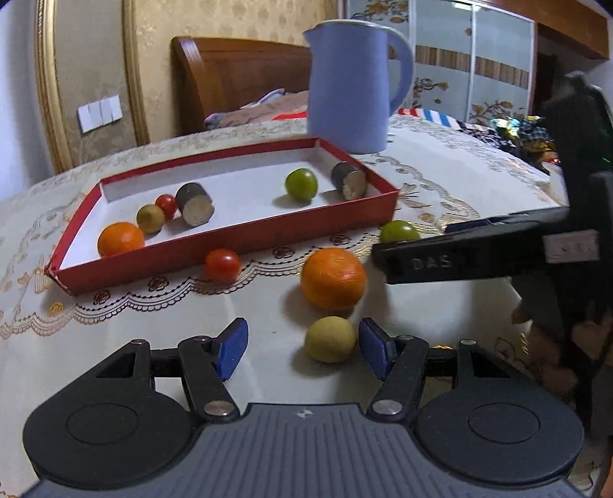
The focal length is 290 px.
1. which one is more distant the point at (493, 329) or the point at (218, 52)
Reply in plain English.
The point at (218, 52) is the farther one.
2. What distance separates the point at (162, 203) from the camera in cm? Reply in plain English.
Looks like 26.7 centimetres.
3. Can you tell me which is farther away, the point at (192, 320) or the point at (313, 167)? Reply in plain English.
I'd go with the point at (313, 167).
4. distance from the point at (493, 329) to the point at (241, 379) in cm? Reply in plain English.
The distance is about 16.9 centimetres.
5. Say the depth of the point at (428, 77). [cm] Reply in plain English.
Maybe 279.5 centimetres.
